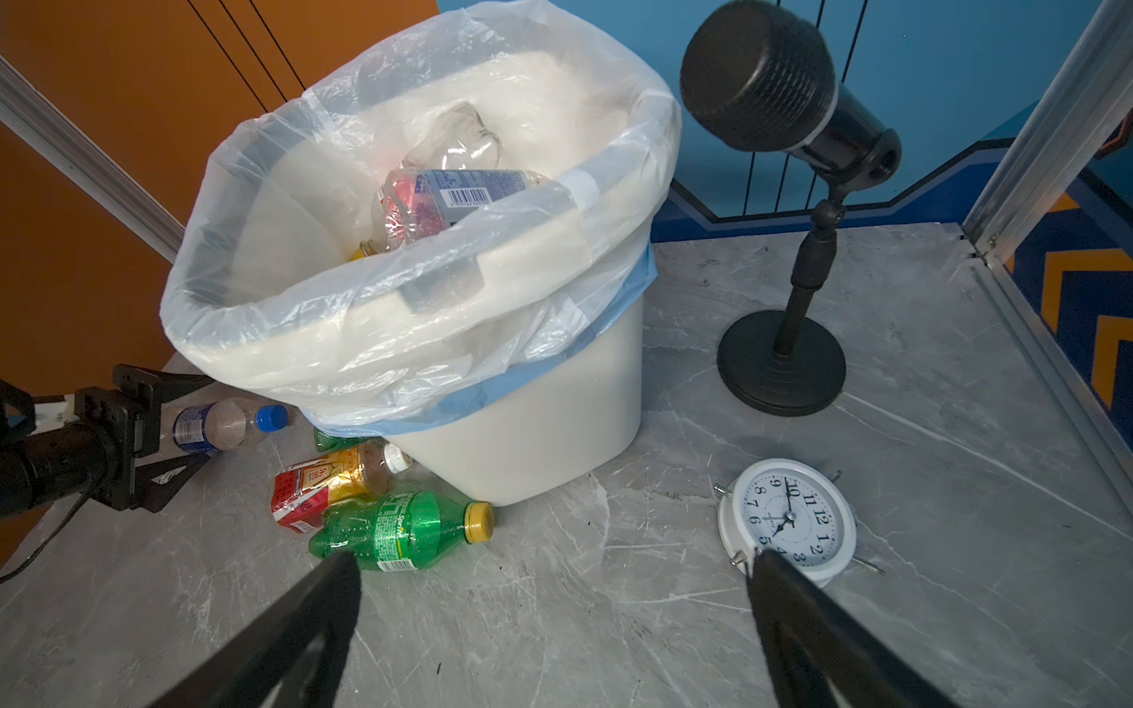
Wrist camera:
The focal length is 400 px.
Query: If the green bottle at (399, 532) were exchanged with the white alarm clock at (785, 512), would the green bottle at (399, 532) have to travel leftward in the camera's view?
Result: no
Query: Which way in the image should the white alarm clock at (785, 512) be dragged so it ends up nearer the yellow cap at (478, 512), right or left?
Result: left
